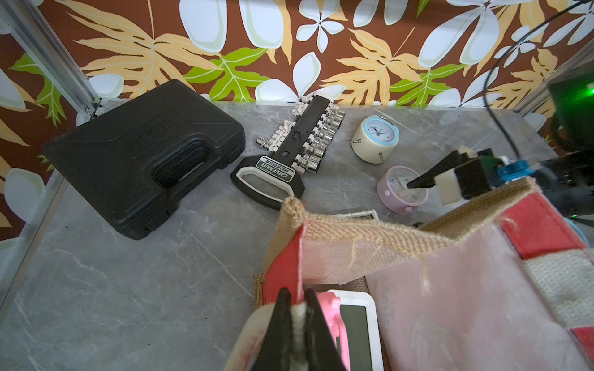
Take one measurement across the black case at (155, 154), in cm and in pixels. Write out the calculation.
Physical size ≈ 18.3 cm
Edges: (115, 108), (188, 192)
Size in the image = √((188 - 115)² + (192 - 108)²) = 111 px
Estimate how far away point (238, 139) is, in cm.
36.8
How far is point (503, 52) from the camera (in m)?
0.512
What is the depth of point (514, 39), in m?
0.488
